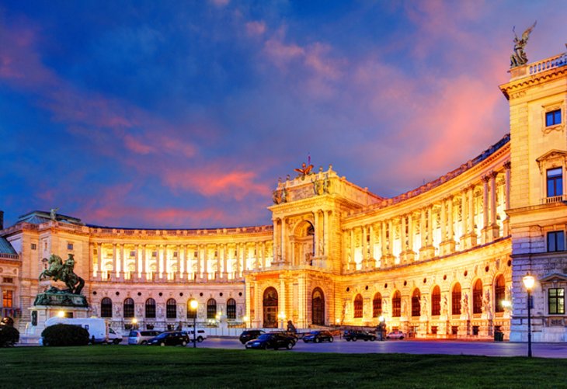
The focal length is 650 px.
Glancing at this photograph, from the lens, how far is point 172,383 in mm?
22375

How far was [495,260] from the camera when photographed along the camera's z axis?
6638cm

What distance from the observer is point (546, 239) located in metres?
50.8

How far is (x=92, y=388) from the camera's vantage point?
20828mm

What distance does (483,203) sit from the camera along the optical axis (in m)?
72.2

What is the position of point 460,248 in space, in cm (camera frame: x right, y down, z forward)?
(2151, 652, 7856)

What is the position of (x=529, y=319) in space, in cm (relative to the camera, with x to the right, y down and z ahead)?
(1284, 653, 3372)

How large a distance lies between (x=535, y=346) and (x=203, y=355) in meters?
22.7

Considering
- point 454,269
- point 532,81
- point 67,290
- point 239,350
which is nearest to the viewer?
point 239,350

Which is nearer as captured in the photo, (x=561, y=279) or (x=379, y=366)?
(x=379, y=366)

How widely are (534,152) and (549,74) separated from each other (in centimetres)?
656

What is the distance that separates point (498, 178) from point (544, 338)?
2438 centimetres

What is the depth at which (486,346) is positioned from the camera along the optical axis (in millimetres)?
46875

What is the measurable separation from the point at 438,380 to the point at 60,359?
21.3 meters

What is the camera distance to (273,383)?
870 inches

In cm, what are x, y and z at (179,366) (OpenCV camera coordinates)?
(-477, 790, 2969)

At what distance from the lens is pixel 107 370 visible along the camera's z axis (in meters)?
27.0

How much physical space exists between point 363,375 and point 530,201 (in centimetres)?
3385

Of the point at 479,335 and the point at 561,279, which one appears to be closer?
the point at 561,279

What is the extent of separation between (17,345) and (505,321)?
46.3 m

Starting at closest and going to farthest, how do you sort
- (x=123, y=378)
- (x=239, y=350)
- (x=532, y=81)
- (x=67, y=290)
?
(x=123, y=378), (x=239, y=350), (x=532, y=81), (x=67, y=290)

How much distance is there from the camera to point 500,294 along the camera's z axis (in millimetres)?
65625

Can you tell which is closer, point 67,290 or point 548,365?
point 548,365
